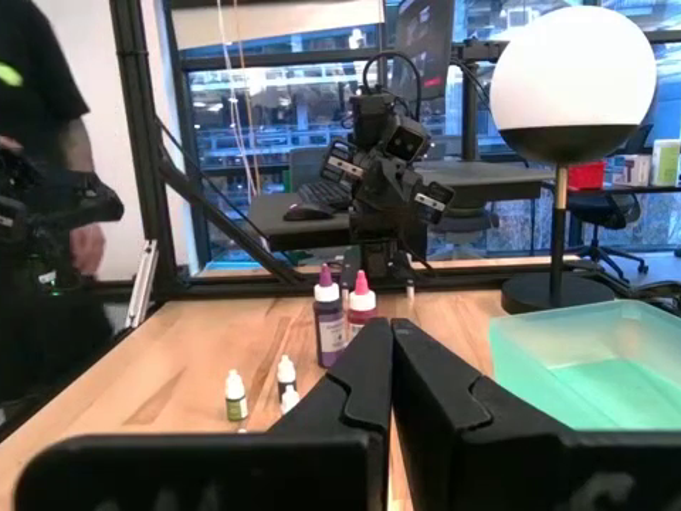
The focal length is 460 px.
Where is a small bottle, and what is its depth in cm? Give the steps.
Location: (236, 396)
Edge pixels: (232, 369), (238, 420)
Span in the image = sqrt((238 - 232)^2 + (420 - 369)^2) = 51 px
Physical span ≈ 4.7 cm
Distance from the camera = focal length * physical span / span in the image = 460 * 4.7 / 51 = 42.4 cm
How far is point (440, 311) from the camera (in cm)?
66.0
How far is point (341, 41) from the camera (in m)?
3.510
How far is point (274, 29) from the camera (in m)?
3.408
